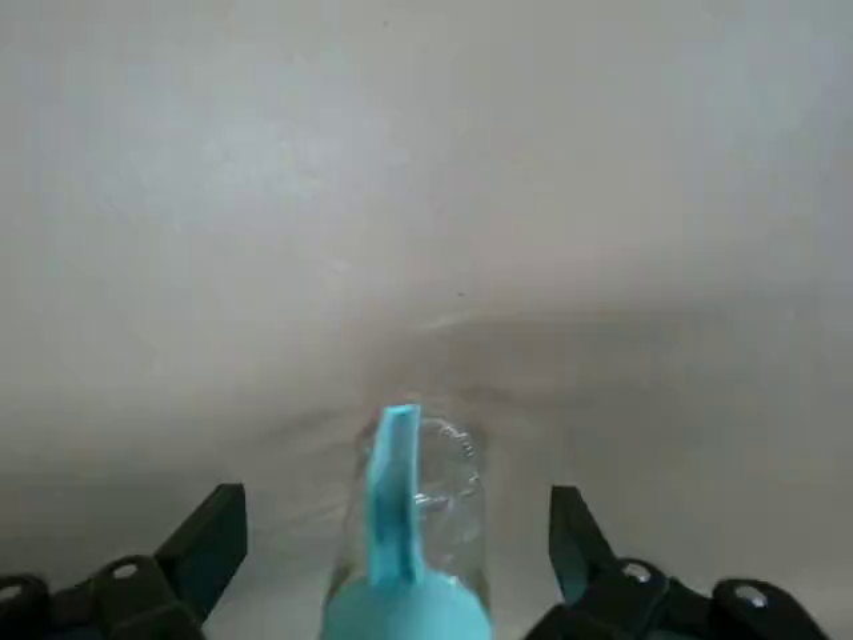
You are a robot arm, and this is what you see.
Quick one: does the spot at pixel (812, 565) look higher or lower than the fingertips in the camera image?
lower
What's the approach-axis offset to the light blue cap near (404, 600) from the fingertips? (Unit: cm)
0.8 cm
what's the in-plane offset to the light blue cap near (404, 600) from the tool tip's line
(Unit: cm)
right by 0.0 cm, down by 4.0 cm
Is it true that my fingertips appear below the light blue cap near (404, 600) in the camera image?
no
